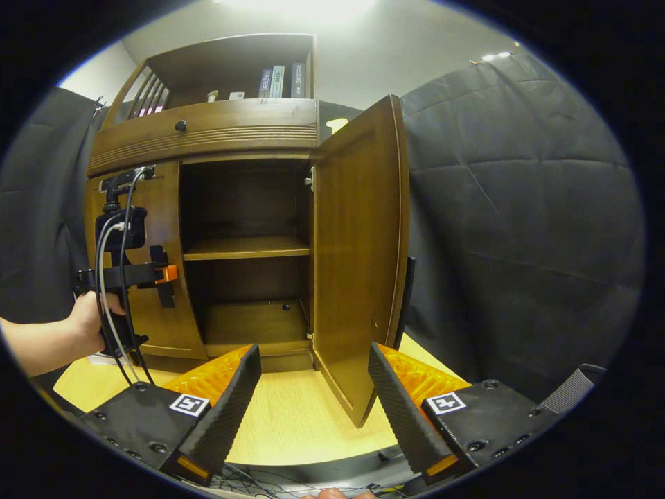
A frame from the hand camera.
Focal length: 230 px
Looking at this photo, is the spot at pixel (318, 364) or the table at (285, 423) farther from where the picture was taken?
My answer is the spot at pixel (318, 364).
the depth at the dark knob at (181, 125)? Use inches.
That's 11.7 in.
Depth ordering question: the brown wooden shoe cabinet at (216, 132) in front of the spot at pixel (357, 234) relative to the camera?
no
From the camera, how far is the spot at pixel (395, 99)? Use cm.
About 15.4 cm.
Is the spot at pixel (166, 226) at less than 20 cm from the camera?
no
